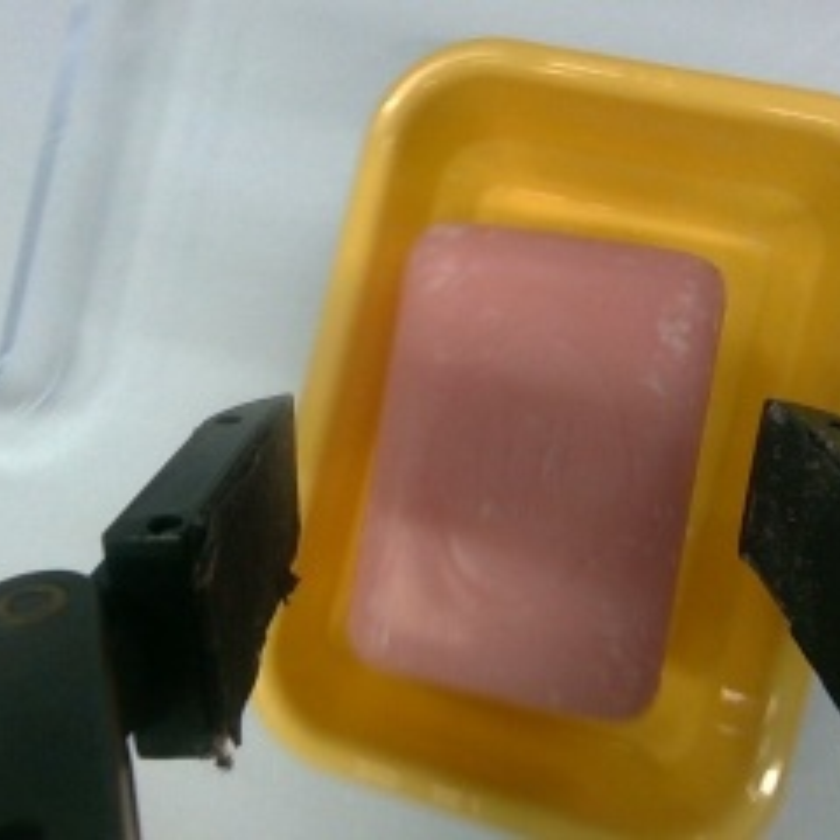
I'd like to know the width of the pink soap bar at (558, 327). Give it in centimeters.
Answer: around 5.0 centimeters
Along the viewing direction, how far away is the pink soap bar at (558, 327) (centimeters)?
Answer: around 12.0 centimeters
